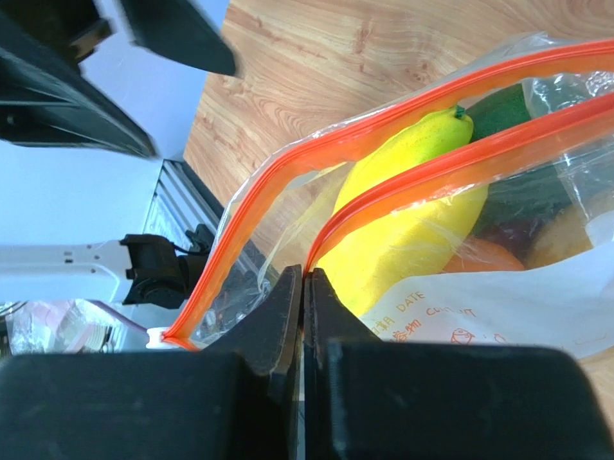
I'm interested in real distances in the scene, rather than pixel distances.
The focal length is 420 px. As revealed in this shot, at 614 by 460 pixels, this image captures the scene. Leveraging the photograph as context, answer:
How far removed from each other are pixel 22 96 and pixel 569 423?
0.219 meters

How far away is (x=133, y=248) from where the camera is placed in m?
0.512

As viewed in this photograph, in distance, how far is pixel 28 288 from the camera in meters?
0.428

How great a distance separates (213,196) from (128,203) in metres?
0.257

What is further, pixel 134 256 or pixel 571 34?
pixel 134 256

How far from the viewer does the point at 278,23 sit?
0.542m

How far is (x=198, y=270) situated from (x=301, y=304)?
0.486 metres

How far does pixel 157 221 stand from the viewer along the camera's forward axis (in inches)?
31.89

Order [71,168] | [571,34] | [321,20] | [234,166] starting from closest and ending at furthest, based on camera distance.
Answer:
[571,34]
[321,20]
[234,166]
[71,168]

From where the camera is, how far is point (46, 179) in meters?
0.704

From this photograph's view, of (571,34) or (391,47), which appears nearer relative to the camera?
(571,34)

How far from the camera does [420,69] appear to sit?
1.232 ft

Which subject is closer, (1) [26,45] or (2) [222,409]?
(2) [222,409]

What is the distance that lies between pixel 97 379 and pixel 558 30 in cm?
35.8

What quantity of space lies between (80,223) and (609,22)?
0.825m

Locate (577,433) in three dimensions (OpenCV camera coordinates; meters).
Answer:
(0.020, 0.015, 0.030)

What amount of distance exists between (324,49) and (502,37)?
0.691 feet

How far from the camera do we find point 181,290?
53.4 centimetres

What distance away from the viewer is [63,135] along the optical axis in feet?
0.634

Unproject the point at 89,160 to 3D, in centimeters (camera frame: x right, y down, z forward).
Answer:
(-38.3, -12.2, 72.1)

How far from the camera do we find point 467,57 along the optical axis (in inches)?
13.49

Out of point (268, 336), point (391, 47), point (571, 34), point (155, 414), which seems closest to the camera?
point (155, 414)

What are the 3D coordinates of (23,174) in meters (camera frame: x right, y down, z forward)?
(-0.472, -0.093, 0.678)
